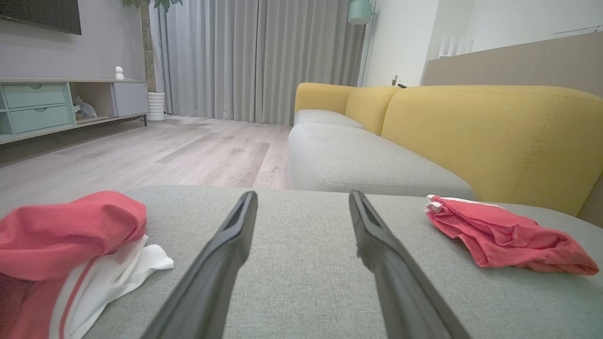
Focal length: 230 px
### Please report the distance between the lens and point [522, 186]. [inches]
26.4 inches

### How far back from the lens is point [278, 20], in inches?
127.2 inches

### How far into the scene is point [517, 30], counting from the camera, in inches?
49.4 inches

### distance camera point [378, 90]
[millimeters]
1887 millimeters

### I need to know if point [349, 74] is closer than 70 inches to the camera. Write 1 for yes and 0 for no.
0

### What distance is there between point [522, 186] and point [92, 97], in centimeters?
304.0 centimeters

